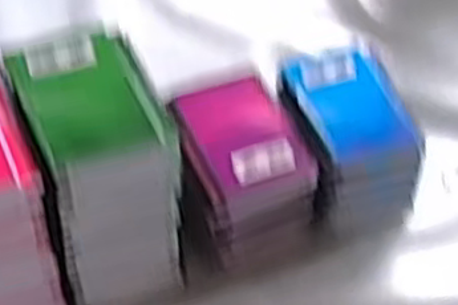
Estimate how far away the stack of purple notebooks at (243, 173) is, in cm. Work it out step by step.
Edge pixels: (243, 75), (243, 269)
Actual size ≈ 17.2 cm
Size in pixels = 269 - 75 = 194 px
Focal length ≈ 890 px
Depth = focal length · actual size / size in pixels = 890 · 17.2 / 194 = 78.9 cm
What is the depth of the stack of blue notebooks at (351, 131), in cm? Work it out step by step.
Edge pixels: (332, 49), (382, 233)
Actual size ≈ 17.7 cm
Size in pixels = √((382 - 332)² + (233 - 49)²) = 191 px
Depth = focal length · actual size / size in pixels = 890 · 17.7 / 191 = 82.5 cm
